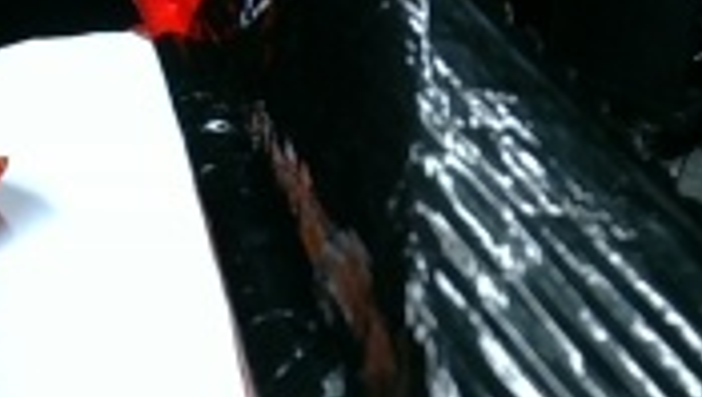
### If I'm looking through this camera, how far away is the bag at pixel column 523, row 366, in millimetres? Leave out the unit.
60

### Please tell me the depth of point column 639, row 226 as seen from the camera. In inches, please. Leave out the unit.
2.5

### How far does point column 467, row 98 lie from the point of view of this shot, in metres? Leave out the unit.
0.073

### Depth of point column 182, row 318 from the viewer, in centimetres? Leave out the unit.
37.1

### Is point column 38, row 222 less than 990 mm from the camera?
yes

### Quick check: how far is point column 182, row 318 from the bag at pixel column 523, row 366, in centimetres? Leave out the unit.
32.4

